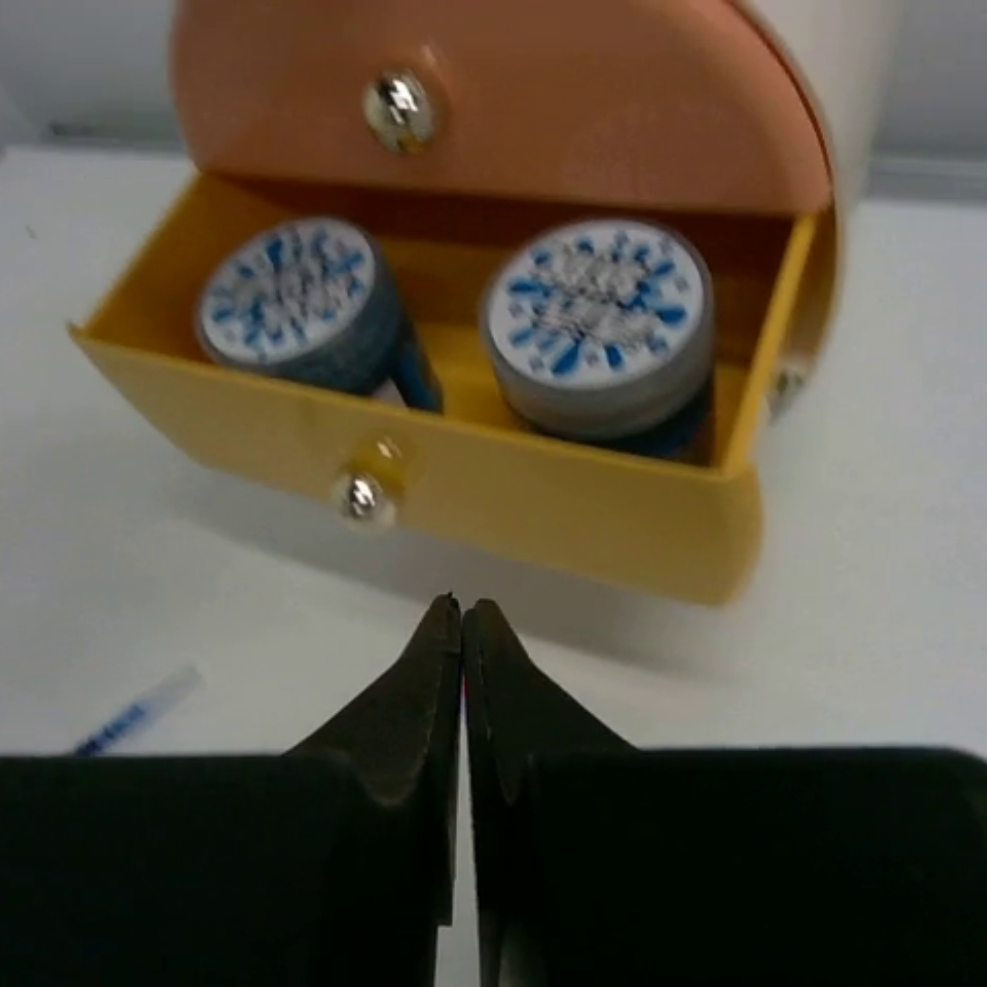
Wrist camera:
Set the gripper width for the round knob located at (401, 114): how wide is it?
I'd estimate 0.018 metres.

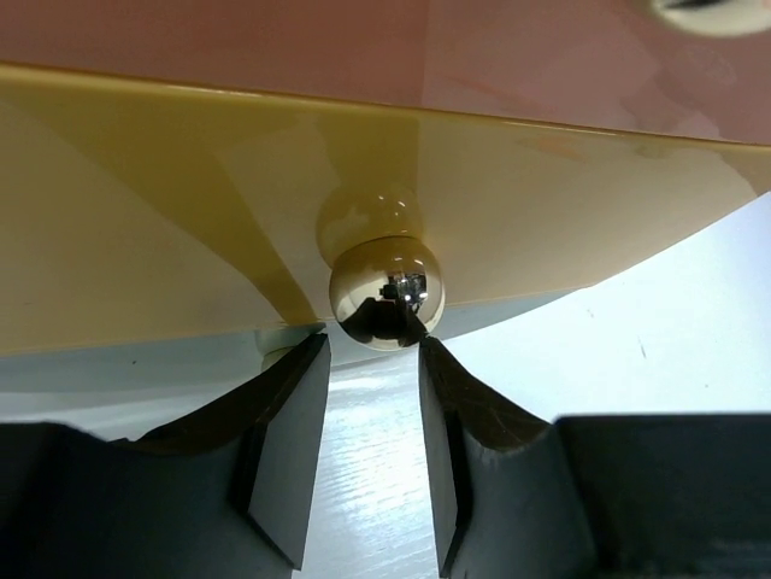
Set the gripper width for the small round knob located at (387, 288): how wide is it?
I'd estimate 0.022 metres.

